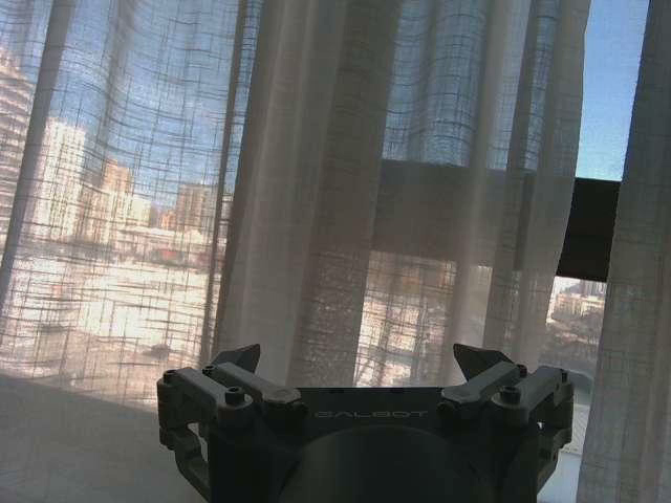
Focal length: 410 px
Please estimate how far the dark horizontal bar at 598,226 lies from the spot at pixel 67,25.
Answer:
11.4 ft
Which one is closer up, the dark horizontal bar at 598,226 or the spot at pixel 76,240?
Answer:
the dark horizontal bar at 598,226
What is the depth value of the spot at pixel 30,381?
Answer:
8.8 ft
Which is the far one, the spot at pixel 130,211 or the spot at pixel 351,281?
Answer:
the spot at pixel 130,211
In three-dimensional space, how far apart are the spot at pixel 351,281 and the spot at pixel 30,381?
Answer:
7.3 ft
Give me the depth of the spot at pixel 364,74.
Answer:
7.6 ft
